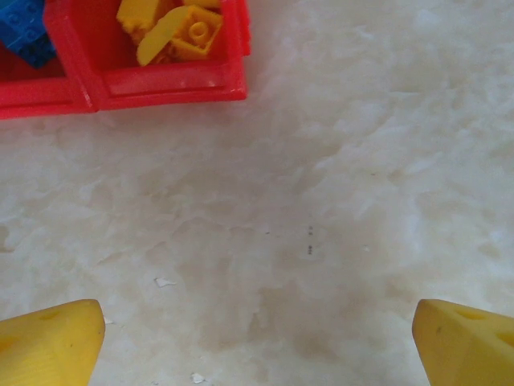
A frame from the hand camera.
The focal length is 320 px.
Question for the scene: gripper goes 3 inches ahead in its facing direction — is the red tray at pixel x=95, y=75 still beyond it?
Yes
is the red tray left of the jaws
Yes
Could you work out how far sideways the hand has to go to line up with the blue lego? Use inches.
Left by 8 inches
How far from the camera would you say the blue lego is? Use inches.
About 10 inches
